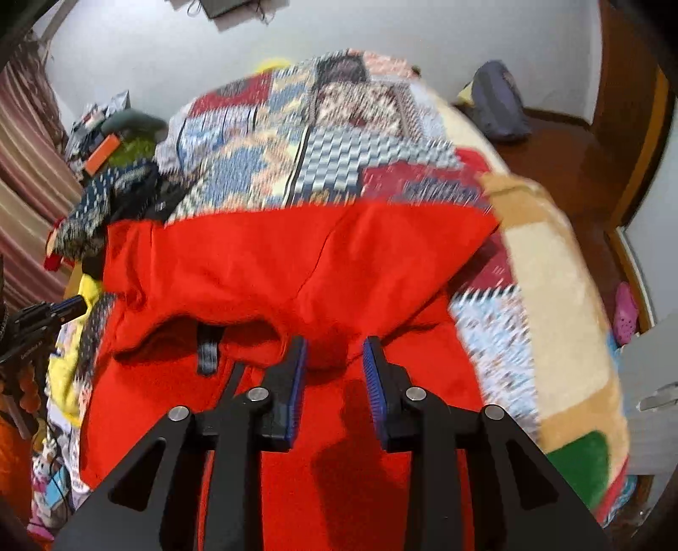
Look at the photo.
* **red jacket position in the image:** (297,263)
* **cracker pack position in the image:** Not in frame
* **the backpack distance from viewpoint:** 88 cm
